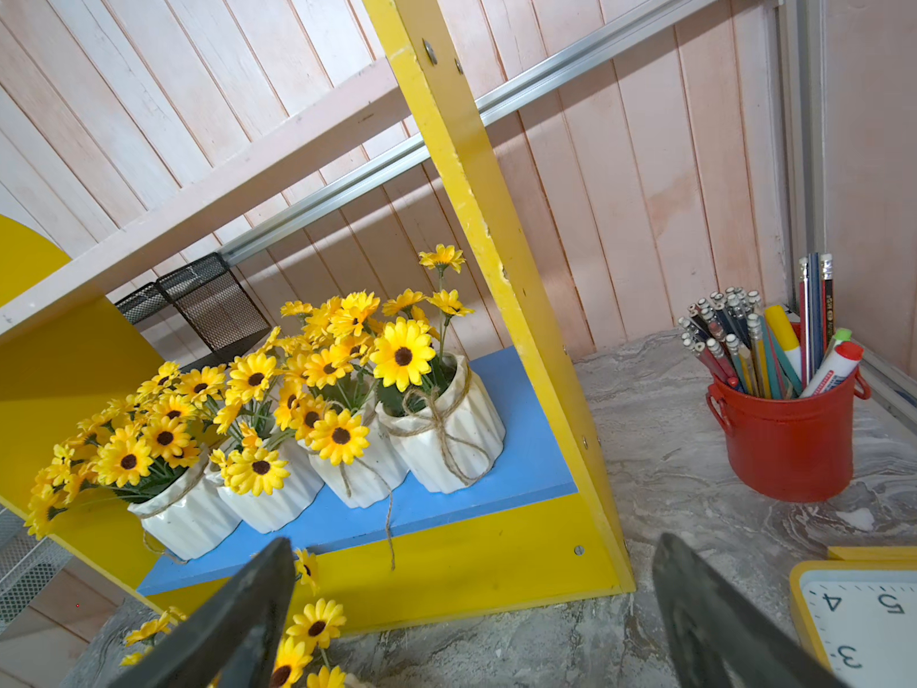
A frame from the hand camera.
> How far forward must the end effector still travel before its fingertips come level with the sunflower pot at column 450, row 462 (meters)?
around 0.167 meters
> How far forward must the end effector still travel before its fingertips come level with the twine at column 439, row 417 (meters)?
around 0.171 meters
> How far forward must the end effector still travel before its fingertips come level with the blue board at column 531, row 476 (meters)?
around 0.165 meters
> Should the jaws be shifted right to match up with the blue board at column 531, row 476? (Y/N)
Y
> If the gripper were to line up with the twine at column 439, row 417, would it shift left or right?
left
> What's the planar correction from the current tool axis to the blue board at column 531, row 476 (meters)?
0.041 meters right and 0.138 meters down
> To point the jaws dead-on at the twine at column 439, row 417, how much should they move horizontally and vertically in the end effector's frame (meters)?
0.030 meters left and 0.089 meters down
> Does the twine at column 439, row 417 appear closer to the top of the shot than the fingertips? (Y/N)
Y
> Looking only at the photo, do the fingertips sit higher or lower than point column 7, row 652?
higher
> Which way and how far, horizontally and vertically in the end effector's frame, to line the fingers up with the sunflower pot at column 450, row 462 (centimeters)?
2.2 centimeters left and 12.7 centimeters down
